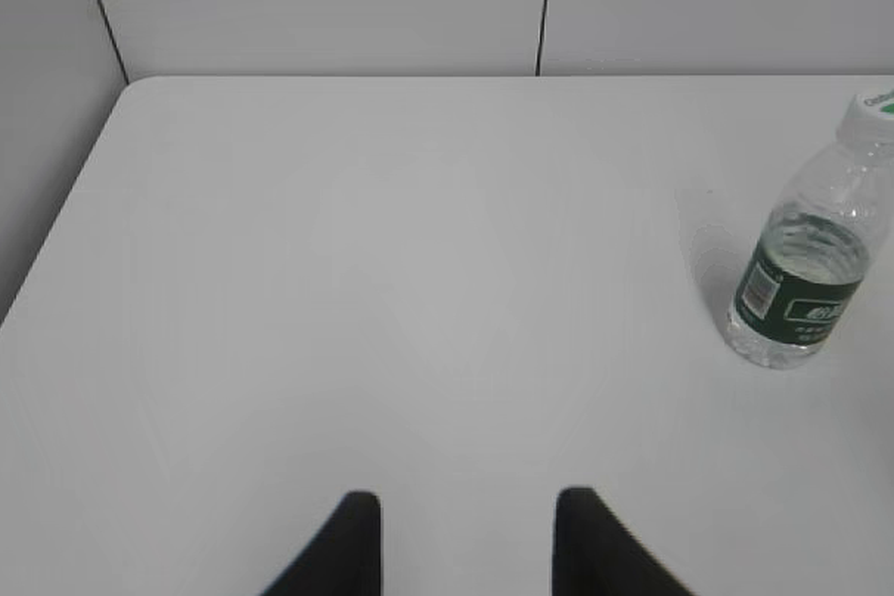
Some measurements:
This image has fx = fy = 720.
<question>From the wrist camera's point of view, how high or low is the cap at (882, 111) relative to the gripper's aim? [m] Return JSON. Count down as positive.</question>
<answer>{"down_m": -0.045}</answer>
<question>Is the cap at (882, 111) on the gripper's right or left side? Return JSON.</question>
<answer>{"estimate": "right"}</answer>
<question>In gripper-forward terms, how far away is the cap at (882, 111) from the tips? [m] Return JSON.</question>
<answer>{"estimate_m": 0.266}</answer>
